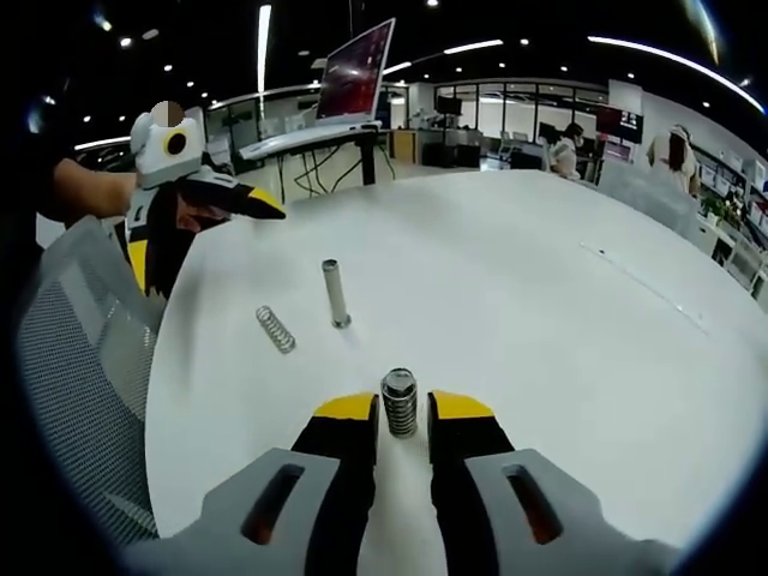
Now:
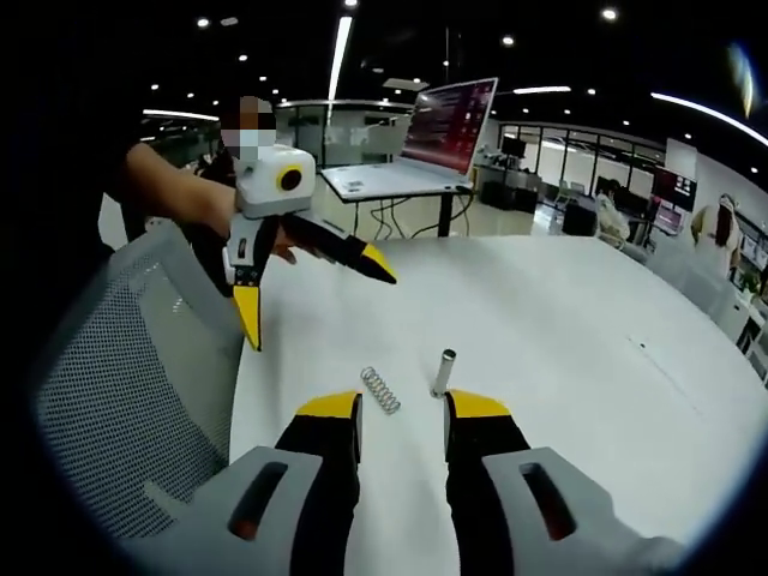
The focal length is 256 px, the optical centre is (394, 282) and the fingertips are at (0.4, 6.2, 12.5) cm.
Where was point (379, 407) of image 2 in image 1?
[275, 346]
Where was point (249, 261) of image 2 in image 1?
[142, 221]
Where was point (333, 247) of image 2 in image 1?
[224, 200]
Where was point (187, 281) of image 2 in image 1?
[108, 268]
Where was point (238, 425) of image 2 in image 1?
[156, 387]
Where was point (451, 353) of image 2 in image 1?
[333, 262]
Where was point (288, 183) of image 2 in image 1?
[175, 147]
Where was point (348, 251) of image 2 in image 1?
[239, 199]
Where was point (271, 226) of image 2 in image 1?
[169, 195]
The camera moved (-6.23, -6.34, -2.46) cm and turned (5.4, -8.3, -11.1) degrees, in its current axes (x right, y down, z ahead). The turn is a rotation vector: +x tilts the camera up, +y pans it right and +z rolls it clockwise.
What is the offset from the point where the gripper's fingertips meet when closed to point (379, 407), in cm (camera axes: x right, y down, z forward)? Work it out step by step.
In image 1: (275, 346)
Lens distortion: too large to triangulate
Estimated depth ≈ 21.9 cm
Right of the camera ≈ -1.4 cm
Down from the camera ≈ 11.7 cm
Offset = (right, down, depth) - fingertips = (-1.4, 11.7, 21.9) - (0.4, 6.2, 12.5) = (-1.8, 5.5, 9.4) cm
If I closed now, would that point be between the fingertips? no
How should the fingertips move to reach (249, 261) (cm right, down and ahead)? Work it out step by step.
In image 1: (142, 221)
Lens distortion: too large to triangulate
Estimated depth ≈ 18.4 cm
Right of the camera ≈ -11.9 cm
Down from the camera ≈ -1.8 cm
Offset = (right, down, depth) - fingertips = (-11.9, -1.8, 18.4) - (0.4, 6.2, 12.5) = (-12.3, -8.0, 5.9) cm
If I closed now, would that point be between the fingertips? no
